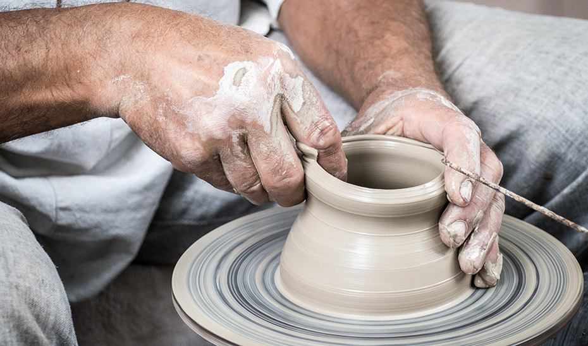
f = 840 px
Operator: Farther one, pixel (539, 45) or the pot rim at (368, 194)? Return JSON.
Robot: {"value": "pixel (539, 45)"}
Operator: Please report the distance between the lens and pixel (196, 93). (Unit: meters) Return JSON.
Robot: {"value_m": 0.679}
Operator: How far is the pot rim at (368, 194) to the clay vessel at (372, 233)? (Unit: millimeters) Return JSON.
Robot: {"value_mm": 36}
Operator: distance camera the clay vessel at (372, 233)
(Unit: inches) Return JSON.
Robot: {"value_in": 27.2}
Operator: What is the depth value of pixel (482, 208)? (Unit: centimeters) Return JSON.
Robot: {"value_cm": 71.6}
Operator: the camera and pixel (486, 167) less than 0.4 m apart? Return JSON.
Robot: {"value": false}
